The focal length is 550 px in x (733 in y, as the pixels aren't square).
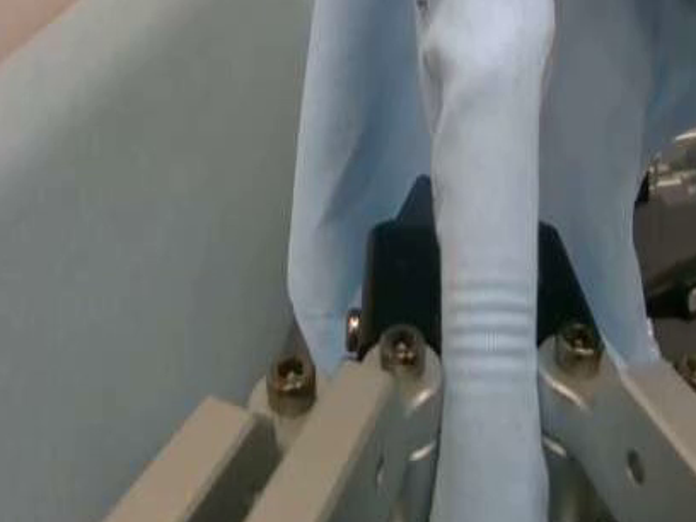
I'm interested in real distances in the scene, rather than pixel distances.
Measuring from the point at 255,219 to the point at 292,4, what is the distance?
0.23m

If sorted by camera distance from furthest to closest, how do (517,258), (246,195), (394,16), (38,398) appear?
(246,195) > (38,398) > (394,16) > (517,258)

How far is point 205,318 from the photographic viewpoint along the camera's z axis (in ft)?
2.13

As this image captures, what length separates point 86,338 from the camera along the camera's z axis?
527mm

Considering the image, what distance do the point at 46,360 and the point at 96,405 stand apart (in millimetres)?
60

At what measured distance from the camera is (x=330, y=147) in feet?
0.55

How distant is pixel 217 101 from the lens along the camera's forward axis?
25.49 inches

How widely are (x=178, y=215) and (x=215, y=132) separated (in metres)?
0.09

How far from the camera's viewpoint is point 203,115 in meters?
0.63

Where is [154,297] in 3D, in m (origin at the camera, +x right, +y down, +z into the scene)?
(-0.197, 0.027, 0.589)

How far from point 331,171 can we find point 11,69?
465 mm

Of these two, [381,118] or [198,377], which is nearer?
[381,118]

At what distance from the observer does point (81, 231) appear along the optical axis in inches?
20.42

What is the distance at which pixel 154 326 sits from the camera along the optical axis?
1.939 ft

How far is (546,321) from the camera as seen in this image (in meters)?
0.10

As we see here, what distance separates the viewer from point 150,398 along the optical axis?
59.3 cm

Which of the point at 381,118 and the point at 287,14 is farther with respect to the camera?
the point at 287,14

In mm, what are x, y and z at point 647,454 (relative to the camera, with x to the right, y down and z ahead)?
(42, 20, 75)

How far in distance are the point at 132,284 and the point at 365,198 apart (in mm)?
448

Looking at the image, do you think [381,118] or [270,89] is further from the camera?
[270,89]

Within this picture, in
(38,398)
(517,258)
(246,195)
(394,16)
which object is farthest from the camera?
(246,195)

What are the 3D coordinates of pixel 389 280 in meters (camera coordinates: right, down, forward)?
(0.009, 0.003, 0.112)
